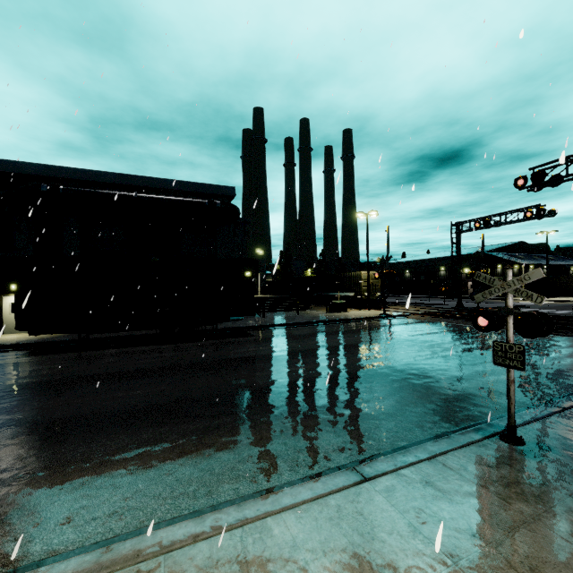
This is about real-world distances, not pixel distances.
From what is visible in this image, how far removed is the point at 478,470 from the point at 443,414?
97.8 inches

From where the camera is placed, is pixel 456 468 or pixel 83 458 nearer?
pixel 456 468

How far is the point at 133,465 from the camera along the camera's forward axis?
4.75 metres

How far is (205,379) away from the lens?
915cm

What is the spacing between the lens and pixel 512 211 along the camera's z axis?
25.3 meters

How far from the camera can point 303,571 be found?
104 inches

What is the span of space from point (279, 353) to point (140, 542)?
9615 mm

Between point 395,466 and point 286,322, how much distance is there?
16597 mm

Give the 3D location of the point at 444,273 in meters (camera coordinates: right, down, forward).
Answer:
(31.66, -2.60, 57.41)

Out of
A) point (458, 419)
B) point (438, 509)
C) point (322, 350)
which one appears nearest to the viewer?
point (438, 509)

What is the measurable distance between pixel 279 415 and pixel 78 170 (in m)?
21.0

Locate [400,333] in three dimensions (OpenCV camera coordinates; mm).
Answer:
(6705, 2761, 16828)

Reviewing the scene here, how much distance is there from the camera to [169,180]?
20875 millimetres

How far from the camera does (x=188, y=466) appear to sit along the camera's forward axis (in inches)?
184

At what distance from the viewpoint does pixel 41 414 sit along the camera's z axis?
22.2ft

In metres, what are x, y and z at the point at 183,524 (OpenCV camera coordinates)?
(-1.15, 2.64, 3.18)

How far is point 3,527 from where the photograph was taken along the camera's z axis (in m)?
3.54

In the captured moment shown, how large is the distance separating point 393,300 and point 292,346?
36.9m

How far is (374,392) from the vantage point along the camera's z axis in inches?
304

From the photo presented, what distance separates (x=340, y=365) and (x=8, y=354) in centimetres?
1537

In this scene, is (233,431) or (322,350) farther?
(322,350)

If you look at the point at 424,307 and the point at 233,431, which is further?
the point at 424,307

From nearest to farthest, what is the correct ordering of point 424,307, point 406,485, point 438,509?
point 438,509
point 406,485
point 424,307
